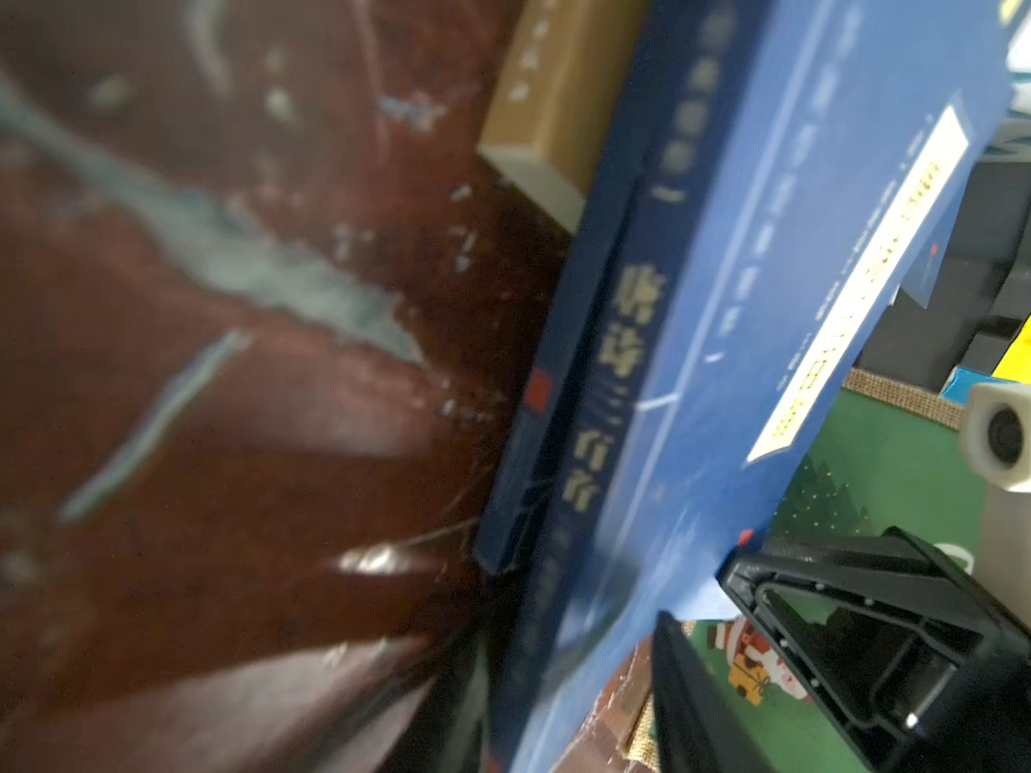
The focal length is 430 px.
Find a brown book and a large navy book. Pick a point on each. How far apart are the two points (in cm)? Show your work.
Brown book: at (570, 52), depth ≈ 5.7 cm
Large navy book: at (832, 108), depth ≈ 5.6 cm
Gap in the image plane ≈ 3.5 cm
Depth gap = 5.7 - 5.6 = 0.1 cm
Total distance = sqrt(gap in the image plane^2 + depth gap^2) = sqrt(3.5^2 + 0.1^2) = 3.5 cm
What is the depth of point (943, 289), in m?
0.442
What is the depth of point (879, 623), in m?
0.169
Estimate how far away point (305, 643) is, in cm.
6.6
